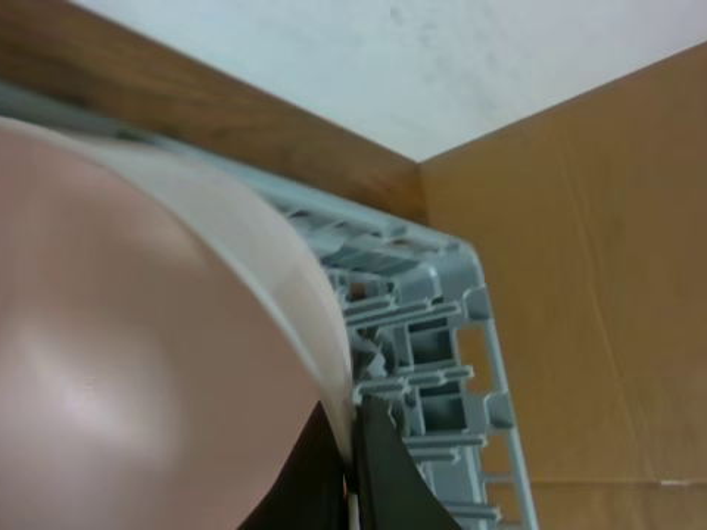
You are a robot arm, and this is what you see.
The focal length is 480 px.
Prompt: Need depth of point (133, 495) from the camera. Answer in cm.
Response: About 13 centimetres.

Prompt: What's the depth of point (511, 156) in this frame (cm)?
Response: I'd estimate 58 centimetres.

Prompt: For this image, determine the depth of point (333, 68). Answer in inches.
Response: It's roughly 16 inches from the lens.

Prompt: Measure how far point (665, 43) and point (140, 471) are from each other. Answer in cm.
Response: Approximately 56 centimetres.

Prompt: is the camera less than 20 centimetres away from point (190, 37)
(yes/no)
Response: No.

